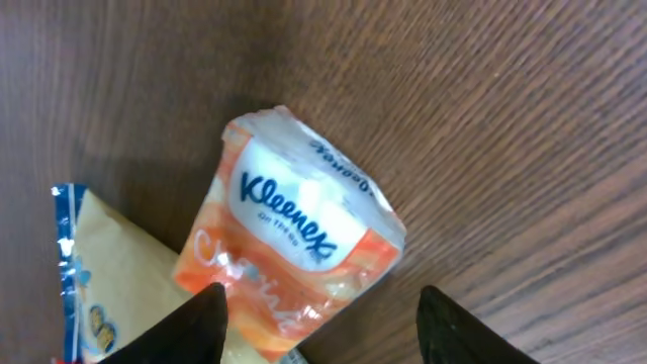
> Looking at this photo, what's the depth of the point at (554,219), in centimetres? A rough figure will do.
I'd say 9 cm.
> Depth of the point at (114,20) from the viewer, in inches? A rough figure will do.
Approximately 5 in.
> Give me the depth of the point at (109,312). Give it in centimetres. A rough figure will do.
Approximately 14 cm.
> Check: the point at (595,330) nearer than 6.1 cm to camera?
No
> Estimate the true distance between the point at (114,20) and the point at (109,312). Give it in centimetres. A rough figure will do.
I'd say 12 cm.
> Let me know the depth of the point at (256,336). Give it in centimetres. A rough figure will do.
I'd estimate 11 cm.
